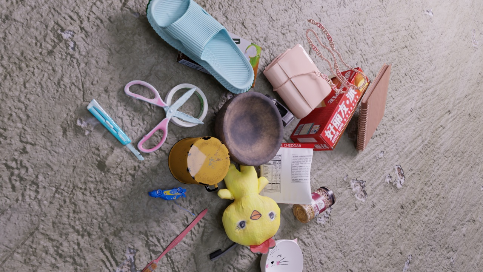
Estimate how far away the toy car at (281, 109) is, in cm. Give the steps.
Endpoints: (266, 94), (285, 126)
Physical size ≈ 9.1 cm
Apparent size = √((285 - 266)² + (126 - 94)²) = 37 px
Focal length ≈ 350 px
Depth = focal length × physical size / apparent size = 350 × 9.1 / 37 = 86.1 cm
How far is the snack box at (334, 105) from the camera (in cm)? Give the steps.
Endpoints: (358, 72), (314, 149)
Physical size ≈ 23.2 cm
Apparent size = √((358 - 314)² + (149 - 72)²) = 89 px
Depth = focal length × physical size / apparent size = 350 × 23.2 / 89 = 91.2 cm
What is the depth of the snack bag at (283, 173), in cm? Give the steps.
Endpoints: (285, 142), (285, 203)
Physical size ≈ 14.5 cm
Apparent size = 203 - 142 = 61 px
Depth = focal length × physical size / apparent size = 350 × 14.5 / 61 = 83.2 cm
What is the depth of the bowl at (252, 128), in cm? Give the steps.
Endpoints: (248, 91), (248, 166)
Physical size ≈ 16.5 cm
Apparent size = 166 - 91 = 75 px
Depth = focal length × physical size / apparent size = 350 × 16.5 / 75 = 77.0 cm
